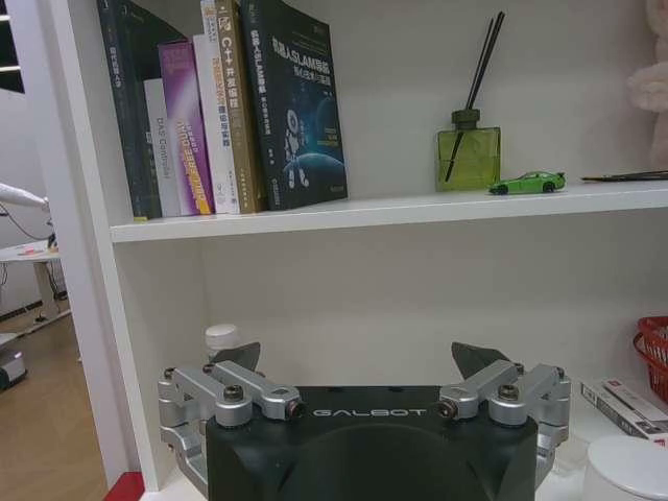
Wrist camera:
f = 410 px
At what distance from the camera does the reed diffuser near (468, 157) appear? A rough figure will do. Tell me briefly.
Answer: Maybe 0.61 m.
depth of the green toy car near (528, 182)
A rough figure will do. Answer in a sentence.
Answer: It's about 0.40 m away.
Is point (616, 414) further away from the camera than point (354, 222)? Write 1 for yes and 0 for no.
Answer: 1
Say how far the green toy car near (528, 182) is from the reed diffuser near (468, 157). A rough figure will do. Tell me briefly.
Answer: Estimated: 0.22 m.
Depth reading at point (346, 125)? A rough figure will do. Answer in a sentence.
Answer: It's about 0.64 m away.
how far is point (6, 382) from point (357, 101) in real life
A rough figure will do. Tell me briefly.
Answer: roughly 2.90 m
